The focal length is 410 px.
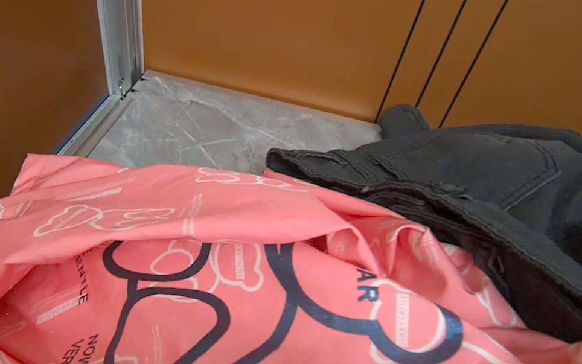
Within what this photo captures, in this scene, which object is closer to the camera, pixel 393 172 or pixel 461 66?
pixel 393 172

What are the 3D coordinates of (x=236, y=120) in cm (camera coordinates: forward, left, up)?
(47.8, 6.8, 6.6)

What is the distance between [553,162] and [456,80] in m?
0.153

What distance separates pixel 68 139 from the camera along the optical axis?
18.00 inches

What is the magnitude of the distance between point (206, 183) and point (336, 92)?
1.197ft

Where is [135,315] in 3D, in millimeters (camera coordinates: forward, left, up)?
(183, 77, -61)

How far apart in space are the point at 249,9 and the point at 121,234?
0.396m

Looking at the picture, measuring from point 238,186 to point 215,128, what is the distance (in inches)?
10.43

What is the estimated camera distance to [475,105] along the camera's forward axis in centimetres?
53.5

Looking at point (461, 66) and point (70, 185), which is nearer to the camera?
point (70, 185)

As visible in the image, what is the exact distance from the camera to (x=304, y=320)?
0.175 m

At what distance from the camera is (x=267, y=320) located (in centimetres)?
17.8

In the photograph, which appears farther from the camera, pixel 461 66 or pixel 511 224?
pixel 461 66

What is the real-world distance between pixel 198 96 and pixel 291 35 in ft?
0.424

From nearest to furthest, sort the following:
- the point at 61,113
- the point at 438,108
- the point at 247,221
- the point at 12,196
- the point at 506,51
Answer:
the point at 247,221 < the point at 12,196 < the point at 61,113 < the point at 506,51 < the point at 438,108

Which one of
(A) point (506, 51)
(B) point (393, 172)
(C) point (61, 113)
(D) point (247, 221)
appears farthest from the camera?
(A) point (506, 51)

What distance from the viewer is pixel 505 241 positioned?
208mm

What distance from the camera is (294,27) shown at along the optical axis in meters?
0.509

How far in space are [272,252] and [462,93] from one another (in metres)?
0.412

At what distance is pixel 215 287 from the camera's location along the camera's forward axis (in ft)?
0.631

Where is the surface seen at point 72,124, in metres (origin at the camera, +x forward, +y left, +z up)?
(0.461, 0.268, 0.067)

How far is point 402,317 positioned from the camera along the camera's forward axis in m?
0.168

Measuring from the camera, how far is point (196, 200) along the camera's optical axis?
0.198 metres
